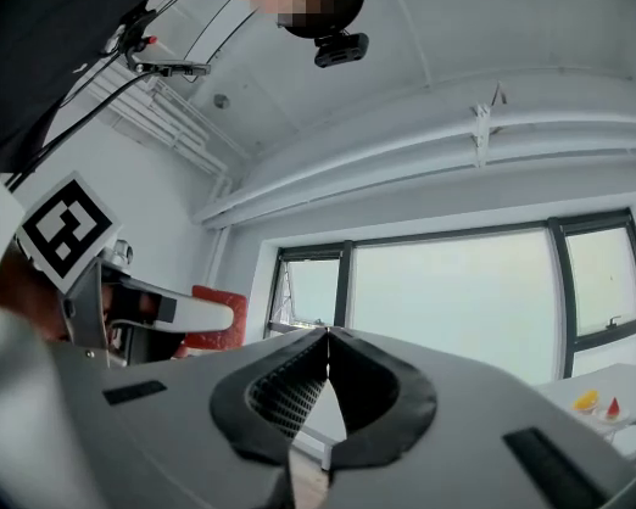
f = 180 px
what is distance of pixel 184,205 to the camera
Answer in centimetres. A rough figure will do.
Roughly 214 centimetres from the viewpoint.

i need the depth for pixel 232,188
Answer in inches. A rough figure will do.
Around 97 inches.

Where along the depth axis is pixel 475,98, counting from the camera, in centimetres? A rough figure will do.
It's about 88 centimetres away.

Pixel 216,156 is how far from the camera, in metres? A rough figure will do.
The camera is 2.27 metres from pixel 216,156.

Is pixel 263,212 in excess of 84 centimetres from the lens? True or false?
True

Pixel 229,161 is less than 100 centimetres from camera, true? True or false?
False

